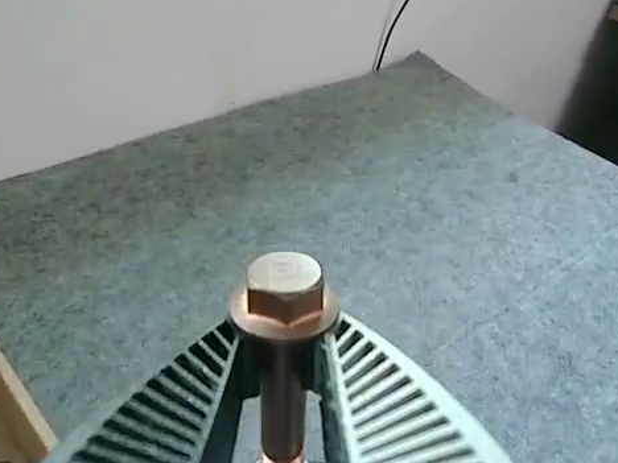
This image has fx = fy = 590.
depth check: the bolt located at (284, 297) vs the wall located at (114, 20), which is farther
The wall.
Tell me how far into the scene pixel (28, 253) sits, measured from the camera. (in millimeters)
368 mm.
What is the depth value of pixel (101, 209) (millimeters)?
410 mm.
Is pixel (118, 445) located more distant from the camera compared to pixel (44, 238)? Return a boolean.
False
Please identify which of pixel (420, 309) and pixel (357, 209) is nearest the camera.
Pixel (420, 309).
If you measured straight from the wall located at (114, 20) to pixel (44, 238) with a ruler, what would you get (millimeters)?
158 mm.
